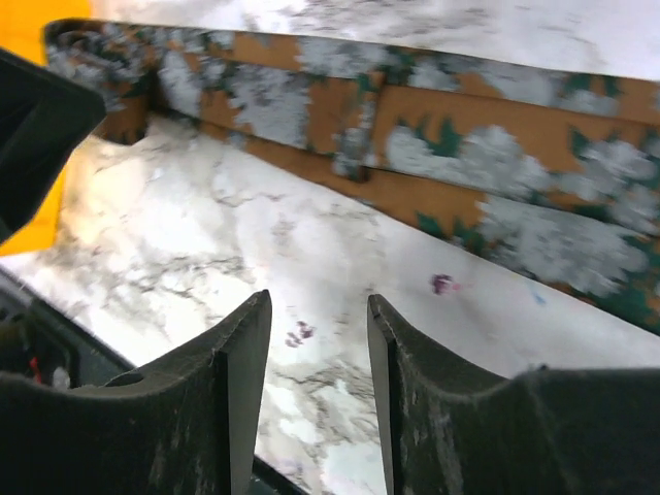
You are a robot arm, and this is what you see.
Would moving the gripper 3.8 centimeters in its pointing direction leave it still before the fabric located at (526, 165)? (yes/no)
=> No.
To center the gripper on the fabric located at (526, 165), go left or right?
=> For the fabric located at (526, 165), it's right.
